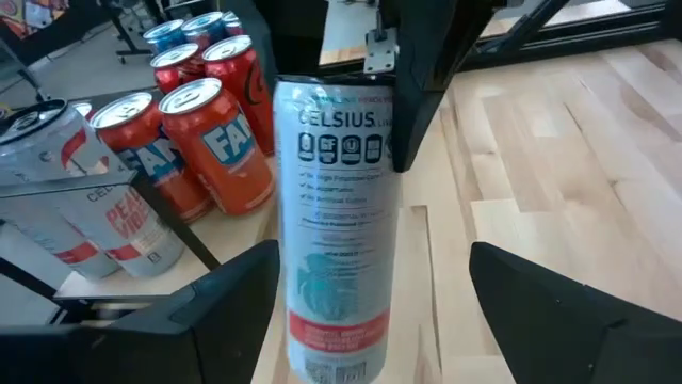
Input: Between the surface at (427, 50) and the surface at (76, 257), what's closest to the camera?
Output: the surface at (427, 50)
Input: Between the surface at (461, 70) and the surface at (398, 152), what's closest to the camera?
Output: the surface at (398, 152)
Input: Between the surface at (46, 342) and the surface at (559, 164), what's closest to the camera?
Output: the surface at (46, 342)
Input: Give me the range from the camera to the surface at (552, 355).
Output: roughly 2.8 inches
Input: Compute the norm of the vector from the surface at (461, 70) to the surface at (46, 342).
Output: roughly 23.2 inches
